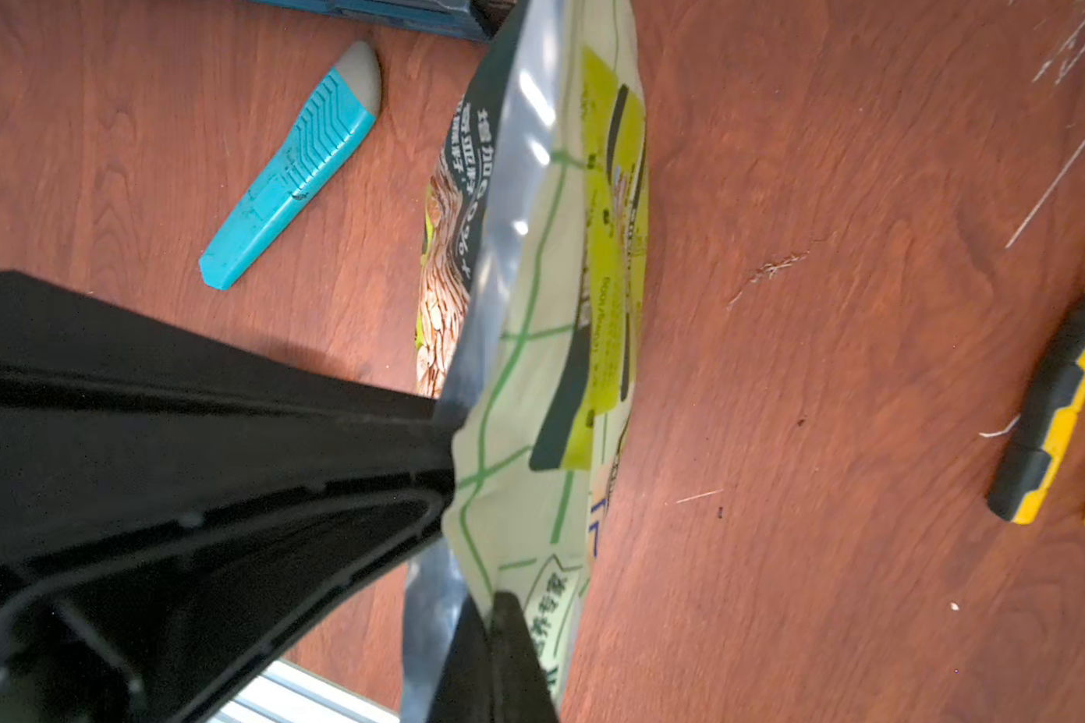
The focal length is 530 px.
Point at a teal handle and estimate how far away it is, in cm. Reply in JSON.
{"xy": [331, 127], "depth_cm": 27.4}
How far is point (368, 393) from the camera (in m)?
0.086
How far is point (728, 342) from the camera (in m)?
0.262
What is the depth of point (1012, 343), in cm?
23.6
